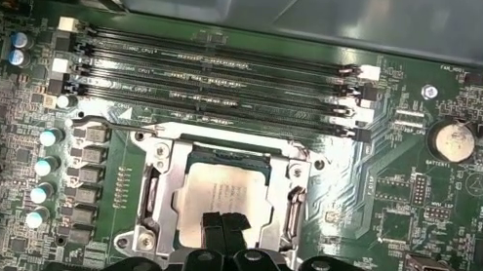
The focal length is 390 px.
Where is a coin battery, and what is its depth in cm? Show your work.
Position in the image: (452, 141)
Edge pixels: (427, 138), (475, 145)
Span in the image = sqrt((475 - 427)^2 + (145 - 138)^2) = 49 px
Physical span ≈ 2.4 cm
Depth = focal length * physical span / span in the image = 390 * 2.4 / 49 = 19.1 cm
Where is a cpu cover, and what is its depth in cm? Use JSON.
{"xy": [152, 184], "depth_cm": 19.5}
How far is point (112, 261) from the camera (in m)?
0.199
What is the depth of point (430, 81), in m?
0.202
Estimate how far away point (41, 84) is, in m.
0.201
